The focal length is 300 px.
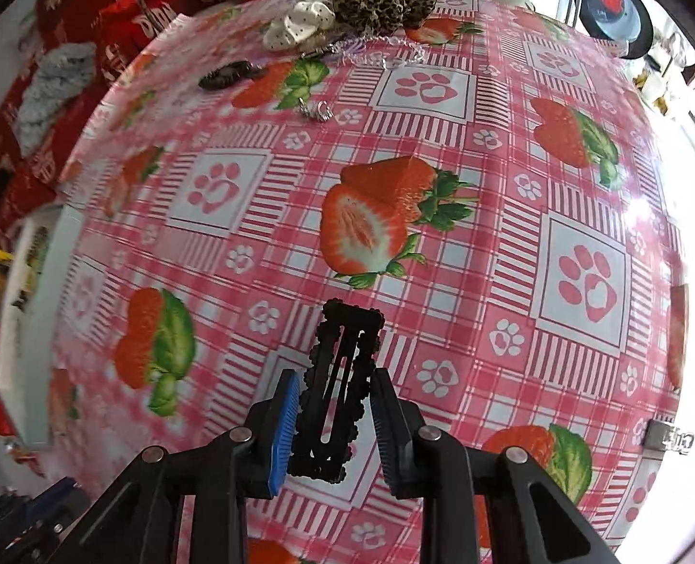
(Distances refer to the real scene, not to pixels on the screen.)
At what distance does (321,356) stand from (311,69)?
0.247m

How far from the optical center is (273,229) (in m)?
0.173

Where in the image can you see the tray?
(35, 341)

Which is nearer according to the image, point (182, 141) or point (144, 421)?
point (144, 421)

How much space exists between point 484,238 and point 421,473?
0.124 m

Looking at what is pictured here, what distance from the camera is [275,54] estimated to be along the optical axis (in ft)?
0.786

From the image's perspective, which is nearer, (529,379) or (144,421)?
(529,379)

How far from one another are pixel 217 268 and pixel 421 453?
15.7 cm

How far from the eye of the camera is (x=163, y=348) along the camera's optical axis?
166 millimetres

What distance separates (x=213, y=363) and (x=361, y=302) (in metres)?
0.093

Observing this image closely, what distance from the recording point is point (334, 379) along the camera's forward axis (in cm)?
11.7

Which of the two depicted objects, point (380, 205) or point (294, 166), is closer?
point (380, 205)

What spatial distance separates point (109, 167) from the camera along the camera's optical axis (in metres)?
0.250

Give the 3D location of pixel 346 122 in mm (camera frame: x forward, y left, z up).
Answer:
(189, -1, 114)

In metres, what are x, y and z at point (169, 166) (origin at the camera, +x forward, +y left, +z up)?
(0.215, 0.156, 0.106)

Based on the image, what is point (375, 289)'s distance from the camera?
0.495ft

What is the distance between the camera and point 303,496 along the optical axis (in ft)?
0.413

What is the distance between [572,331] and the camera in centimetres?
12.5
